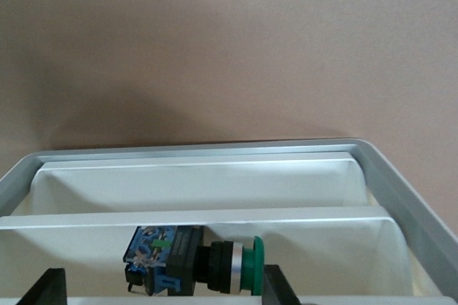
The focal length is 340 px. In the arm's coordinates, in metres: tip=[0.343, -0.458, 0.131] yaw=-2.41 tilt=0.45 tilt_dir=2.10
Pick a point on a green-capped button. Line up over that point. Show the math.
Green-capped button: at (193, 259)
Going straight down, the gripper lands at: (165, 274)
Offset right in the picture ≈ 0.012 m
Offset up in the picture ≈ -0.012 m (measured parallel to the ground, though from here the point appears above the landing spot)
Picture right, in the arm's axes = (cos(yaw), sin(yaw)) = (cos(-2.41), sin(-2.41)) = (-0.744, -0.668)
Picture up, in the arm's axes = (-sin(yaw), cos(yaw)) = (0.668, -0.744)
Move = offset right * picture right + offset up * picture up = 0.012 * (-0.744, -0.668) + (-0.012) * (0.668, -0.744) = (-0.017, 0.001) m
Target = tip + move = (0.343, -0.458) + (-0.017, 0.001) = (0.326, -0.457) m
Distance to move = sqrt((-0.017)^2 + 0.001^2) = 0.017 m
Already lined up (within 0.02 m)? 0.017 < 0.02, so yes
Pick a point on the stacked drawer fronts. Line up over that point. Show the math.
Stacked drawer fronts: at (193, 187)
Going straight down, the gripper lands at: (165, 274)
Offset right in the picture ≈ 0.006 m
Offset up in the picture ≈ -0.028 m (measured parallel to the ground, though from here the point appears above the landing spot)
Picture right, in the arm's axes = (cos(yaw), sin(yaw)) = (cos(-2.41), sin(-2.41)) = (-0.744, -0.668)
Picture up, in the arm's axes = (-sin(yaw), cos(yaw)) = (0.668, -0.744)
Move = offset right * picture right + offset up * picture up = 0.006 * (-0.744, -0.668) + (-0.028) * (0.668, -0.744) = (-0.023, 0.017) m
Target = tip + move = (0.343, -0.458) + (-0.023, 0.017) = (0.320, -0.441) m
Distance to move = sqrt((-0.023)^2 + 0.017^2) = 0.029 m
Already lined up (within 0.02 m)? 0.029 >= 0.02, so no
